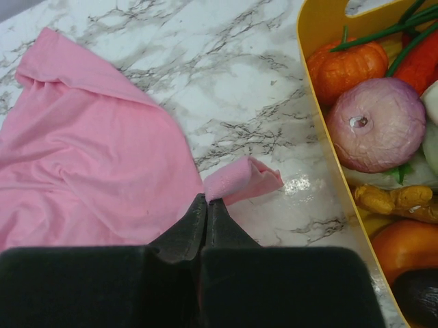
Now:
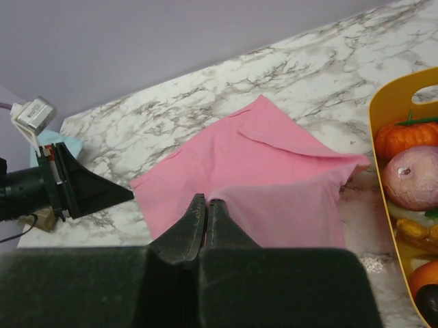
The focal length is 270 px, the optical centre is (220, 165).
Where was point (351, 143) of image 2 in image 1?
[272, 83]
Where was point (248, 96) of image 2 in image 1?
[124, 34]
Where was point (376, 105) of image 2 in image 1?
[304, 24]
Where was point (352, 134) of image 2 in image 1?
[271, 70]
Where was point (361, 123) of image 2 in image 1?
[280, 54]
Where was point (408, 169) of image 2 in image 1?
[364, 118]
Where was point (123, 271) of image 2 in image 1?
on the gripper
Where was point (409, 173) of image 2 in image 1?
[366, 125]
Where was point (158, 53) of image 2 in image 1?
out of view
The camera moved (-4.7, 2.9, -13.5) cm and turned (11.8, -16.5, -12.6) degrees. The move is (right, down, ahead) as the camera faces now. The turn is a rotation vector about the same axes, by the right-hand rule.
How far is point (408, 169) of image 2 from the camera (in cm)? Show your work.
Match in image 1: (364, 118)
Lens distortion: small
Without the rotation = (364, 118) rotated by (-11.8, 16.5, 12.6) degrees = (487, 220)
Parallax in x = 487 - 408 = 79 px
Pixels from centre = 487 - 220 = 267 px
Depth = (focal length · move right - pixels from centre · move ahead) / parallax = (270 · (-4.7) - 267 · (-13.5)) / 79 = (-1269 - (-3604.5)) / 79 = 2335.5 / 79 = 29.6 cm
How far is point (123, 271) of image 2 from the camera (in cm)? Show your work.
Match in image 1: it moves with the camera, so can't triangulate
Depth by eye ≈ 3.2 cm
